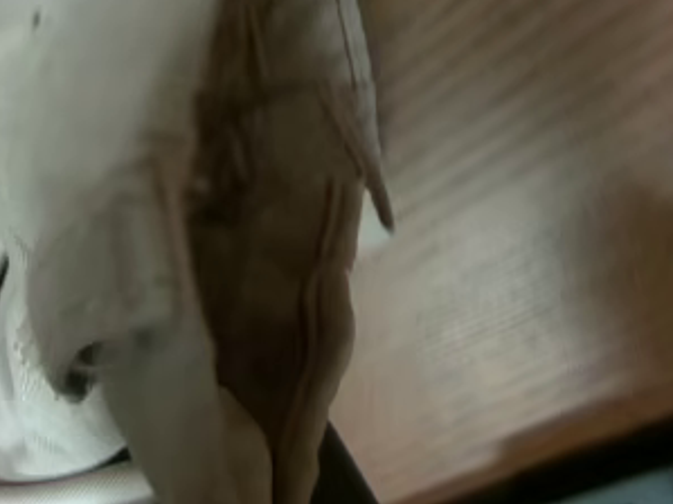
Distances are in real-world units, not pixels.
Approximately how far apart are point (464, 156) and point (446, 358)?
9.2 centimetres

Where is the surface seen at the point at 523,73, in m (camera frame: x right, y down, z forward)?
(0.066, -0.064, 0.262)

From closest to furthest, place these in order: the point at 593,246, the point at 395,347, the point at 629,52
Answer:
the point at 629,52 < the point at 593,246 < the point at 395,347

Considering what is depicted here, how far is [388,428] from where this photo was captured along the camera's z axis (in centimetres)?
34.3

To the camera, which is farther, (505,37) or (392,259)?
(392,259)

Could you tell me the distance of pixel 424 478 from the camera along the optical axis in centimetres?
35.4

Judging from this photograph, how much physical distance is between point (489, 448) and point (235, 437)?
274 mm

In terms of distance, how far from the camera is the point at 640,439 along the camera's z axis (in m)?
0.30

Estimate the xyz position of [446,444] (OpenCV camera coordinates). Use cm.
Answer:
(4.9, 8.6, 34.4)

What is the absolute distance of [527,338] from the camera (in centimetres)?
31.4

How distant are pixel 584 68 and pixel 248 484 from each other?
0.22m

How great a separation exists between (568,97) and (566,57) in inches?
0.58

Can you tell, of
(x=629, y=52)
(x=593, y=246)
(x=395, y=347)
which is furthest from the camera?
(x=395, y=347)

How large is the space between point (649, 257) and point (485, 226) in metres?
0.06

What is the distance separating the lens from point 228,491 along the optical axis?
0.241 ft

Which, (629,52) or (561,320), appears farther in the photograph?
(561,320)

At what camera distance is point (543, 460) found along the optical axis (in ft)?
1.05

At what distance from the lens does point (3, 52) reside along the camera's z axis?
26.6 centimetres

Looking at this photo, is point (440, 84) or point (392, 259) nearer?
point (440, 84)

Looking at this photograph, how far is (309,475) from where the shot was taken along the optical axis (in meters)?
0.08

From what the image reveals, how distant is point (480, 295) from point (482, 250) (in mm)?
21

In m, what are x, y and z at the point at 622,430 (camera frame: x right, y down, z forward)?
(0.113, 0.070, 0.309)

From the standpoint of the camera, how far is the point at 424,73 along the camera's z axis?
0.27m
